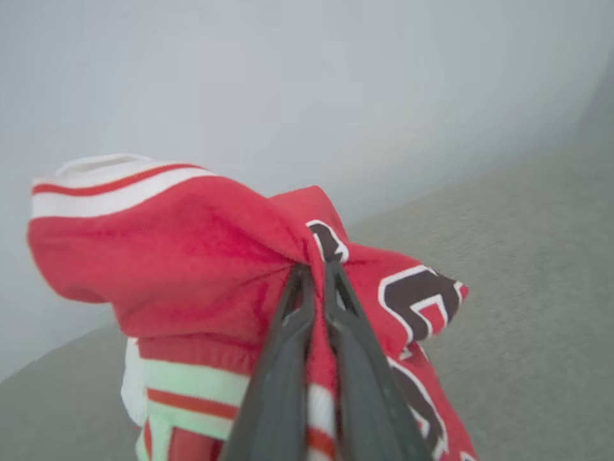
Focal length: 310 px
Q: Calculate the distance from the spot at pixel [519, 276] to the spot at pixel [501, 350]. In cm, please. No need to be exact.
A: 8 cm.
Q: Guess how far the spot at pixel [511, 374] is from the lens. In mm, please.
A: 229 mm.
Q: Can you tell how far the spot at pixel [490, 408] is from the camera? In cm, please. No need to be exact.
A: 22 cm.
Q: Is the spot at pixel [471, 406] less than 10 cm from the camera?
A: No.
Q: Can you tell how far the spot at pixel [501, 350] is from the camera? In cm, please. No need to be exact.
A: 24 cm.
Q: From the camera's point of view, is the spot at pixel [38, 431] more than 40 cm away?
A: No.
